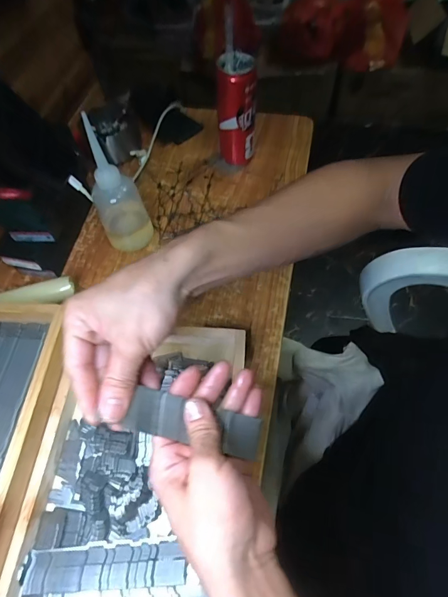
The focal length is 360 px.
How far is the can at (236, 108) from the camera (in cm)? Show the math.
Opposite edges: (236, 50), (236, 166)
Real span ≈ 17.0 cm
Span in pixels = 166 − 50 = 116 px
Depth = focal length × real span ÷ span in pixels = 360 × 17.0 ÷ 116 = 52.8 cm
